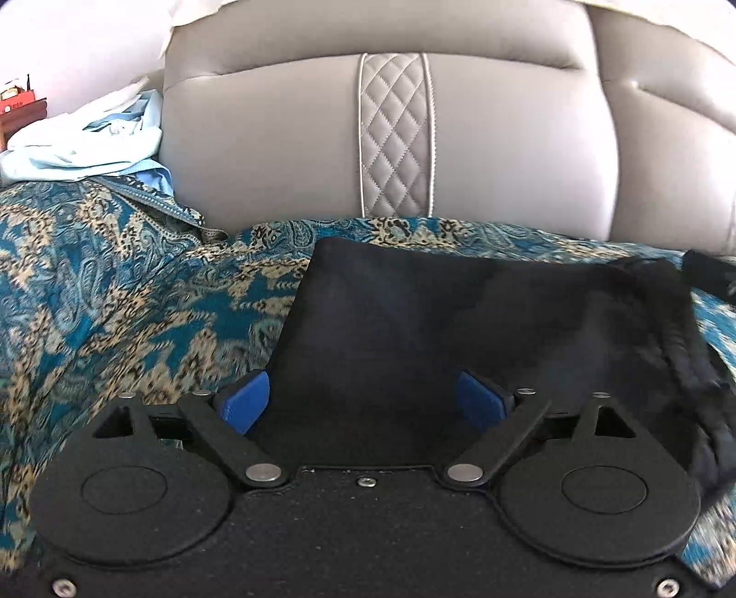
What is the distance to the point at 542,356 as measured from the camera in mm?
172

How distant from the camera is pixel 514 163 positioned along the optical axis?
14.84 inches

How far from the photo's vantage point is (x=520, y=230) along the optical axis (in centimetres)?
38.9

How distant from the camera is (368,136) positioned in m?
0.376

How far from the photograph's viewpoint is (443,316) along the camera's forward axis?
0.687 ft

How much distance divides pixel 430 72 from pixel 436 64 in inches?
0.74

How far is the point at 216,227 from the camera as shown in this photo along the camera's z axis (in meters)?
0.437

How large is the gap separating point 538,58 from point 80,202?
63.1 cm

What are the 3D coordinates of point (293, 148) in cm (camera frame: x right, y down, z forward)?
(-9.3, -17.2, 39.1)

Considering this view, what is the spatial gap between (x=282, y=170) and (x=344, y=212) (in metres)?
0.095

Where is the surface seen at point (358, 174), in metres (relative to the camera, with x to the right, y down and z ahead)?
(-0.013, -0.135, 0.392)

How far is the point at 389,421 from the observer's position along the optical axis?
6.01 inches

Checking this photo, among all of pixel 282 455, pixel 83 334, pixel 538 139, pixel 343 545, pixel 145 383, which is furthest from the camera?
pixel 538 139

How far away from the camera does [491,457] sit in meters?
0.064

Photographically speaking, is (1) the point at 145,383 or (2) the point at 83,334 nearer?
(1) the point at 145,383

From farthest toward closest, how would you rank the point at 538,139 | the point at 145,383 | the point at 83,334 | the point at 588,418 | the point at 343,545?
the point at 538,139 > the point at 83,334 > the point at 145,383 > the point at 588,418 > the point at 343,545

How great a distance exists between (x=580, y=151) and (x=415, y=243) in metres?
0.261

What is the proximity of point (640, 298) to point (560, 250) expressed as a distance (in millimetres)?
165

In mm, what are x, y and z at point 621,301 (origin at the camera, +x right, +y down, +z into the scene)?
(173, 8, 193)

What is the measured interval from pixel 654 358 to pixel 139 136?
62.9 centimetres

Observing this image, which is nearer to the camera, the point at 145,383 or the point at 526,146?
the point at 145,383

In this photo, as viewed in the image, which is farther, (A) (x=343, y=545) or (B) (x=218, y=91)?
(B) (x=218, y=91)

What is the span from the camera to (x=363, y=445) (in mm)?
143
